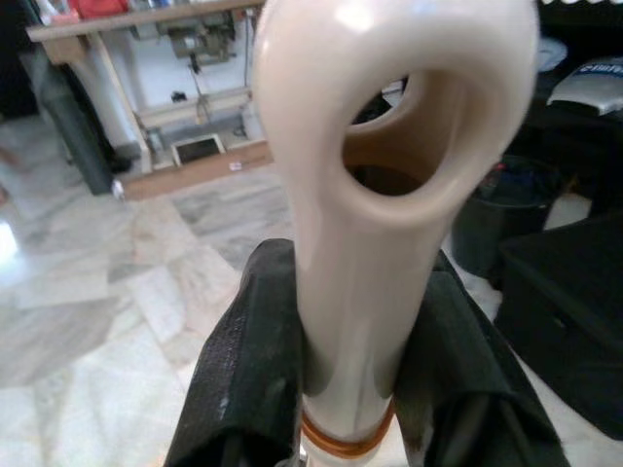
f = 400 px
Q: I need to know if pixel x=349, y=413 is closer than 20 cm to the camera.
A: Yes
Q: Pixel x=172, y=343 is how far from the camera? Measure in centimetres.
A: 109.1 cm
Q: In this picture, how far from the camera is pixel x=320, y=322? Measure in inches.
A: 2.6 in
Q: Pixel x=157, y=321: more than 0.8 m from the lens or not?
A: Yes
